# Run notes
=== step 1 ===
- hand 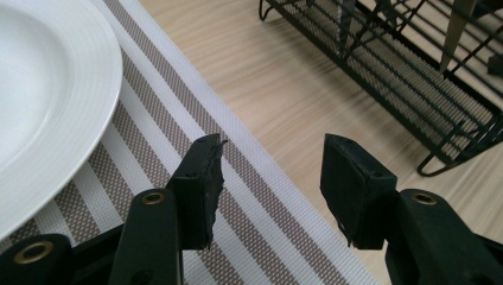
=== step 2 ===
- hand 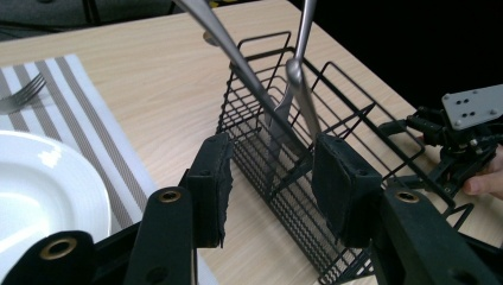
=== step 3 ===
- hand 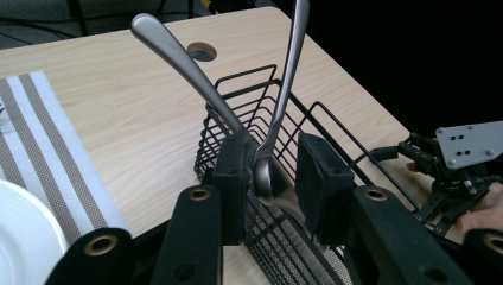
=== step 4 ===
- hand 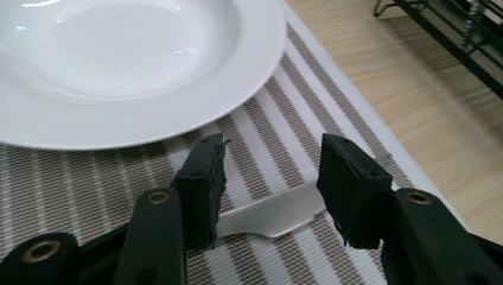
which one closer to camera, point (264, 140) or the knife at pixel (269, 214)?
The knife at pixel (269, 214) is closer.
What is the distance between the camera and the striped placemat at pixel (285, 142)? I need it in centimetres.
Roughly 16.5 centimeters.
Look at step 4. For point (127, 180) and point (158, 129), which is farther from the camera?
The more distant is point (127, 180).
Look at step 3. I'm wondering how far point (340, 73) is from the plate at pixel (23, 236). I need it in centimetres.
It's about 51.2 centimeters.
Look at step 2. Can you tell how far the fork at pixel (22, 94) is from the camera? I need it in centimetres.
That's 29.5 centimeters.
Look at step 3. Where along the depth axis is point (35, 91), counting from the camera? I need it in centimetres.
30.7 centimeters from the camera.
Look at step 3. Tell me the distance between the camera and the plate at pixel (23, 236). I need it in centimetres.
20.6 centimeters or so.
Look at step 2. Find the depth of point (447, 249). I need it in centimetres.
Its depth is about 5.3 centimeters.
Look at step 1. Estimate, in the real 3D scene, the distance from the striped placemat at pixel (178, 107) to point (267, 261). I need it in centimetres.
The distance is about 11.5 centimeters.
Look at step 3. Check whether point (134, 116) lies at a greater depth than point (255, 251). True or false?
true
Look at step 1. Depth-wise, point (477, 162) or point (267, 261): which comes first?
Pretty sure it's point (267, 261).
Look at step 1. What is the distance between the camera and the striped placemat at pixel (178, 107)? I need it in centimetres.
Its depth is about 18.0 centimeters.
